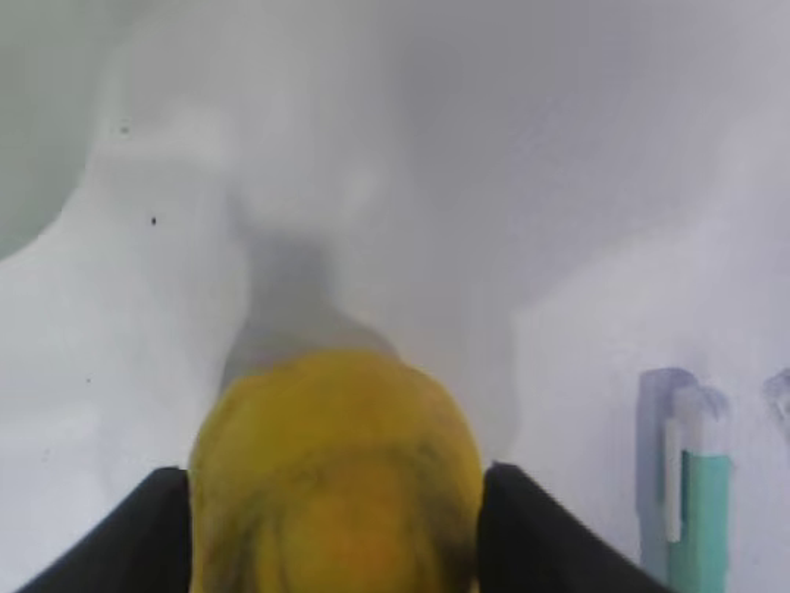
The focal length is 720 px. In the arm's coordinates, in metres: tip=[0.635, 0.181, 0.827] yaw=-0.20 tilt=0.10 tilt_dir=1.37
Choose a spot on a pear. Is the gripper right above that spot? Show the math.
Pear: pixel (335, 530)
Going straight down, the gripper lands at: (334, 519)
Error right in the picture ≈ 0.000 m
Error up in the picture ≈ 0.008 m
Picture right, in the arm's axes = (cos(yaw), sin(yaw)) = (cos(-0.20), sin(-0.20)) = (0.980, -0.199)
Picture up, in the arm's axes = (-sin(yaw), cos(yaw)) = (0.199, 0.980)
Move = error right · picture right + error up · picture up = 0.000 · (0.980, -0.199) + 0.008 · (0.199, 0.980) = (0.002, 0.008) m
Target = tip + move = (0.635, 0.181) + (0.002, 0.008) = (0.637, 0.189) m
Length of the move = √(0.002² + 0.008²) = 0.008 m
Lined up (within 0.02 m)? 0.008 < 0.02, so yes
